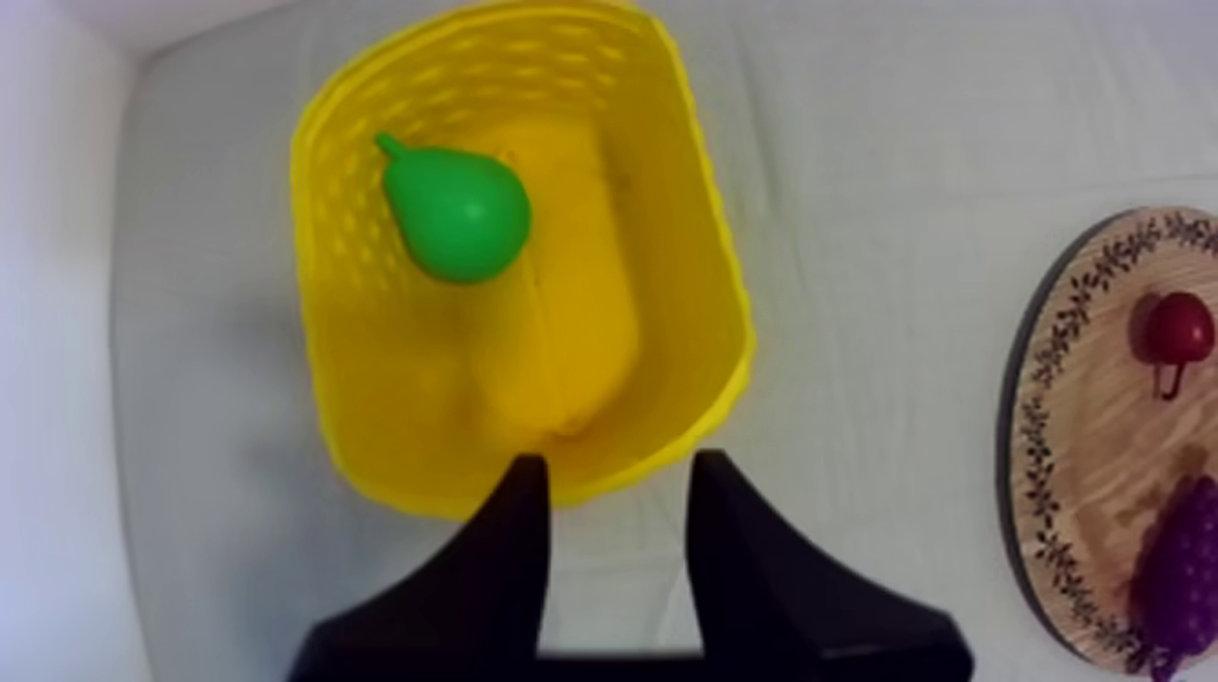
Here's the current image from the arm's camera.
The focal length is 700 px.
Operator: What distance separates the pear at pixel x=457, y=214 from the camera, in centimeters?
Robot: 33.7 centimeters
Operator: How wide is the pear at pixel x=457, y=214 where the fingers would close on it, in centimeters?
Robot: 7.4 centimeters
